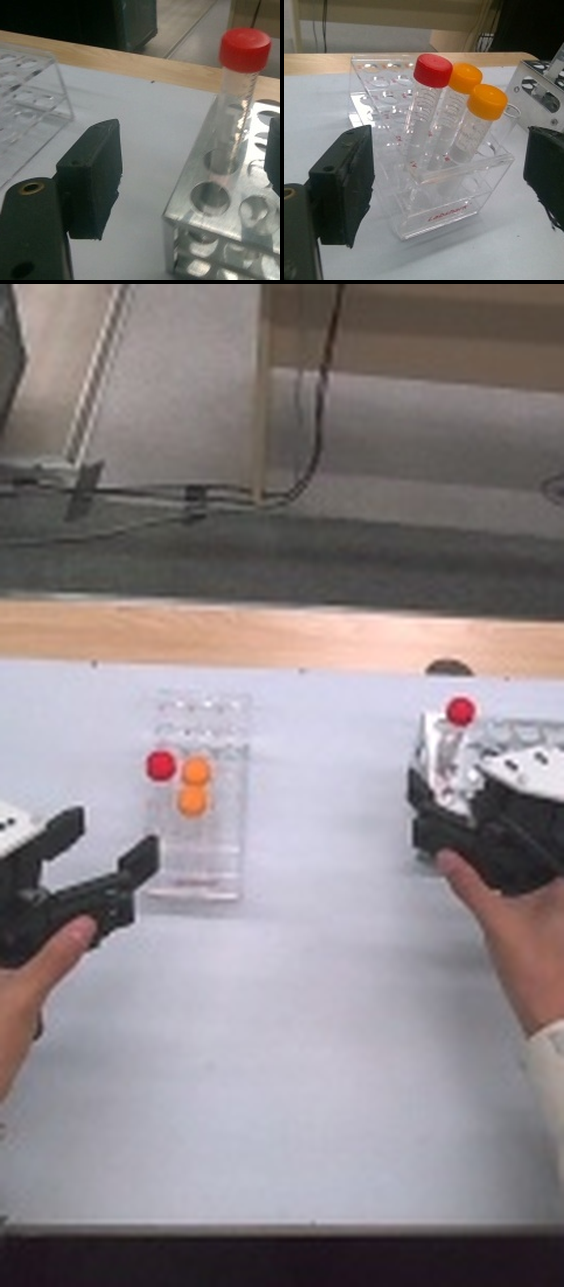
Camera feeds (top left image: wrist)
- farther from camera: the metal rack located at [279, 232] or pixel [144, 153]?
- Probably pixel [144, 153].
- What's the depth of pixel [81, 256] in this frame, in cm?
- About 17.6 cm.
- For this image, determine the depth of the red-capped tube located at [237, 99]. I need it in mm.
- It's 115 mm away.
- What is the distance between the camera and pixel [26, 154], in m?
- Approximately 0.244 m.
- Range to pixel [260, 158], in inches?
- Its depth is about 5.0 in.
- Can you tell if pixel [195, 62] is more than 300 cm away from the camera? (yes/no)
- No.
